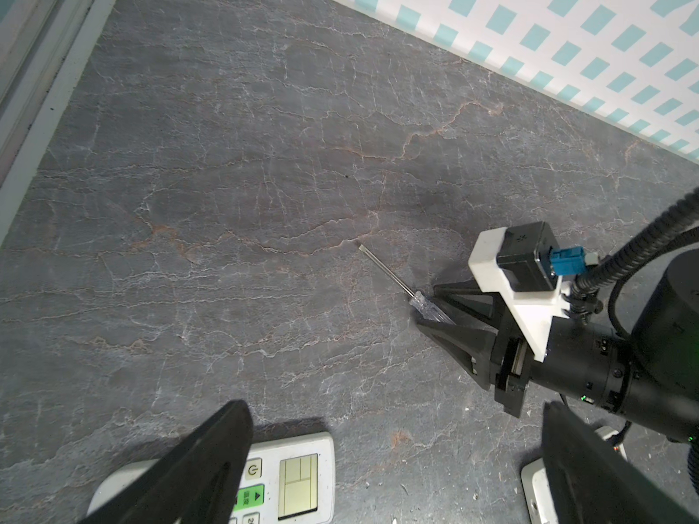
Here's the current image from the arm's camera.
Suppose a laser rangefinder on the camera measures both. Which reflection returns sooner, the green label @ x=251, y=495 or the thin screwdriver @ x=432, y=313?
the green label
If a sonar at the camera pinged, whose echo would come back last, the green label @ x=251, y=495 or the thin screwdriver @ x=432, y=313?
the thin screwdriver
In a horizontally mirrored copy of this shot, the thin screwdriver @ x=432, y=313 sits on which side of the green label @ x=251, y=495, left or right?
left
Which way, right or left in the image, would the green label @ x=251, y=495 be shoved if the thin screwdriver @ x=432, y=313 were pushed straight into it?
left
